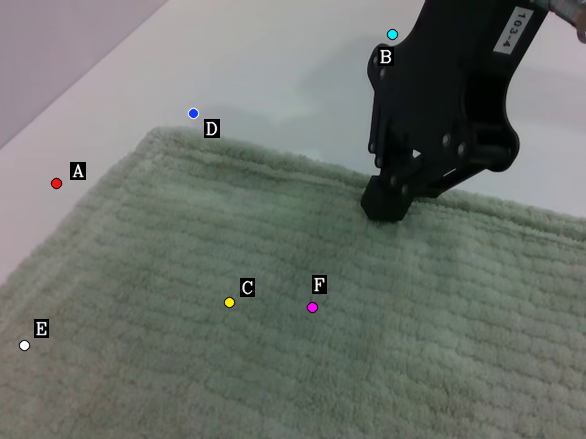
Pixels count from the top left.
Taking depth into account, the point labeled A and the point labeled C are 13.8 centimeters apart.
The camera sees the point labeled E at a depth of 24.7 centimeters.
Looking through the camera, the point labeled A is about 32.2 centimeters away.
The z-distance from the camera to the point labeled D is 36.3 centimeters.
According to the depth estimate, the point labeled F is 25.4 centimeters from the camera.
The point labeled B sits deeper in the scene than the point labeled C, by 16.5 centimeters.
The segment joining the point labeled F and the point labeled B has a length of 25.6 centimeters.
